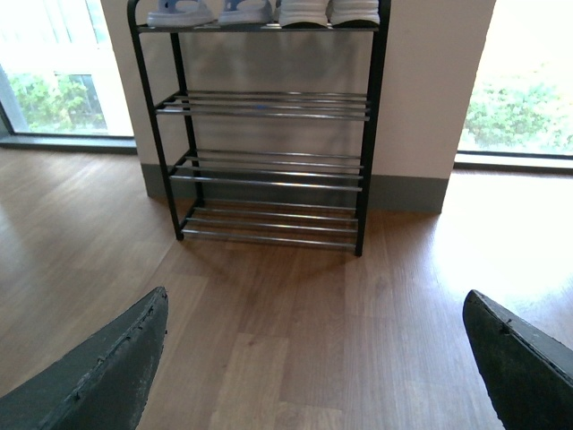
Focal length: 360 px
Question: i need the depth for pixel [539, 356]
(in millimetres)
Answer: Its depth is about 72 millimetres.

Question: From this vantage point, how far off is pixel [360, 337], in millimetres?
Answer: Approximately 724 millimetres.

Question: Determine the distance from pixel [36, 366] to pixel [89, 233]. (in millimetres)
Answer: I'd say 446 millimetres.

